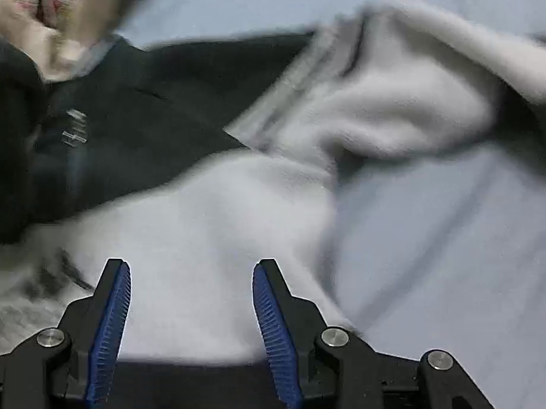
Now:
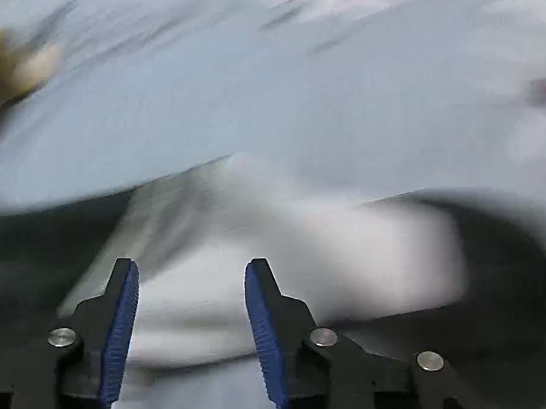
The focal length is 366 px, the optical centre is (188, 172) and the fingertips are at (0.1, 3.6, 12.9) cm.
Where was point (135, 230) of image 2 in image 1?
[307, 61]
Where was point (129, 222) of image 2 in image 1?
[306, 50]
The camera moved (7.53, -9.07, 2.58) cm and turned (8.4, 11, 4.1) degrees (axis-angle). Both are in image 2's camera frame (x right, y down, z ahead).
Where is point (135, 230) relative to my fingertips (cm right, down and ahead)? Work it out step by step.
In image 1: (307, 61)
Lens distortion: too large to triangulate
Depth by eye ~ 25.0 cm
Right of the camera = (x - centre x) * depth / focal length = (135 - 188) * 25.0 / 366 = -3.6 cm
Down from the camera = (y - centre y) * depth / focal length = (230 - 172) * 25.0 / 366 = 4.0 cm
Offset = (right, down, depth) - fingertips = (-3.6, 4.0, 25.0) - (0.1, 3.6, 12.9) = (-3.7, 0.4, 12.1) cm
Is that point where the fingertips would close? no
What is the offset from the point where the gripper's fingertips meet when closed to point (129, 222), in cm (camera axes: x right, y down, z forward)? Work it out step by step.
In image 1: (306, 50)
Lens distortion: too large to triangulate
Depth by eye ~ 25.6 cm
Right of the camera = (x - centre x) * depth / focal length = (129 - 188) * 25.6 / 366 = -4.1 cm
Down from the camera = (y - centre y) * depth / focal length = (222 - 172) * 25.6 / 366 = 3.5 cm
Offset = (right, down, depth) - fingertips = (-4.1, 3.5, 25.6) - (0.1, 3.6, 12.9) = (-4.2, -0.1, 12.7) cm
Is that point where the fingertips would close? no
